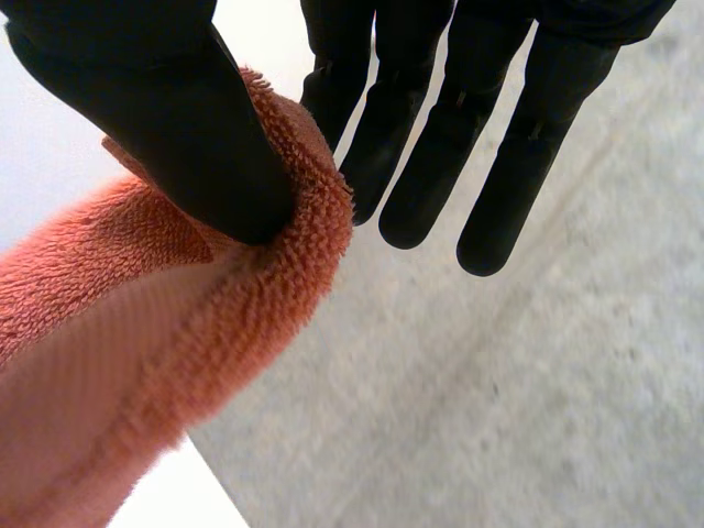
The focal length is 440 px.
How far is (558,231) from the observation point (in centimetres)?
65.0

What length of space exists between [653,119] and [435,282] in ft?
1.319

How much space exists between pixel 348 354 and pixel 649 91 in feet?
2.051

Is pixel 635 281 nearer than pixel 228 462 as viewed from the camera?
Yes

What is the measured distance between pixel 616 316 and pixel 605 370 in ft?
0.244

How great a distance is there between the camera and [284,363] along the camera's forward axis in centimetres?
79.1

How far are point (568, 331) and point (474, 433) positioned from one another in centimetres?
19.5

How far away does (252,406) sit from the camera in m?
0.788

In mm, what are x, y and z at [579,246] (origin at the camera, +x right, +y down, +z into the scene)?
(337, -20, 630)

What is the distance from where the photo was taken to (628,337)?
1.863 ft

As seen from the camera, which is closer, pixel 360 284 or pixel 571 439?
pixel 571 439

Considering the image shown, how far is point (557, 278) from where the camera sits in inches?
24.81

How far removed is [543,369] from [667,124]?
398 mm

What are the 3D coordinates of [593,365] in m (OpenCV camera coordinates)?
(0.328, 0.141, 0.576)

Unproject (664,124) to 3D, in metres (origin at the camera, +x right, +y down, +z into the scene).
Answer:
(0.462, -0.198, 0.625)

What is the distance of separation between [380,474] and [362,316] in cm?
25.0

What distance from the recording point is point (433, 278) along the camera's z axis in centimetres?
71.8

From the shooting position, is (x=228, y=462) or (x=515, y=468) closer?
(x=515, y=468)

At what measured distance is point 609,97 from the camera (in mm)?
677

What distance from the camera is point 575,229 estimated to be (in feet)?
2.099

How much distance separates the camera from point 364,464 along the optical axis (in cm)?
66.4
